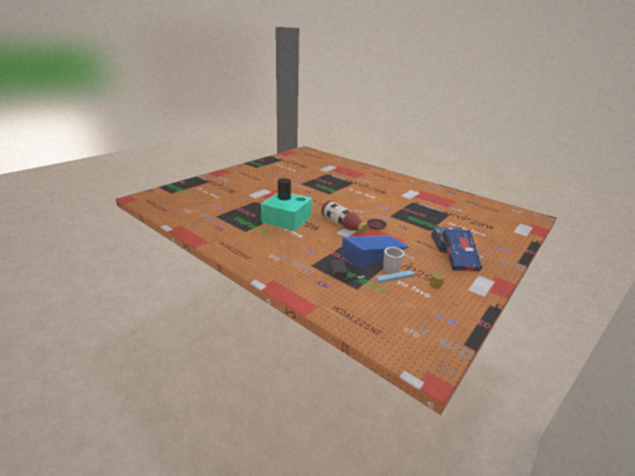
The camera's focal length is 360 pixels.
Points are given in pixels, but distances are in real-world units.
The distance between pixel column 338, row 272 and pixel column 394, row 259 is 135 mm.
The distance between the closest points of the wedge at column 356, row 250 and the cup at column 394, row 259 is 21 mm.
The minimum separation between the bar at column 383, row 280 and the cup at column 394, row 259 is 8 mm.
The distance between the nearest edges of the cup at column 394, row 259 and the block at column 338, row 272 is 96 mm.
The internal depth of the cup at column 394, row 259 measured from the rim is 46 mm.
